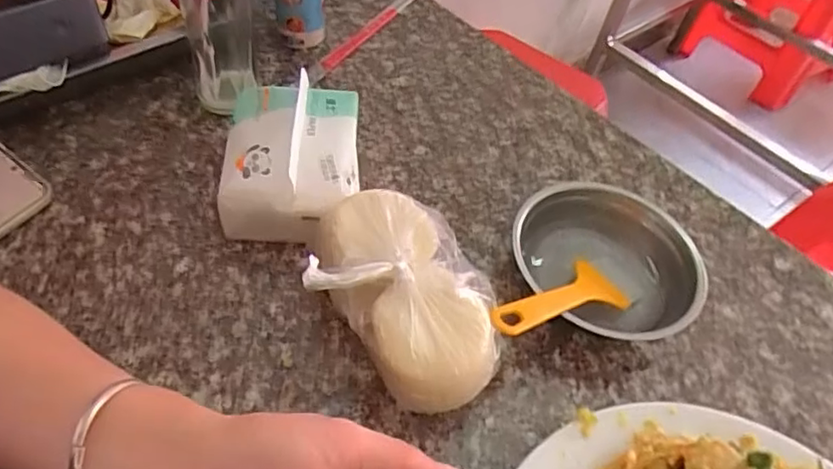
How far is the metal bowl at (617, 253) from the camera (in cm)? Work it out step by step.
Opposite edges: (515, 261), (703, 261)
Real size ≈ 12.9 cm
Size in the image = 703 - 515 = 188 px
Focal length ≈ 600 px
Depth = focal length * real size / size in the image = 600 * 12.9 / 188 = 41.2 cm
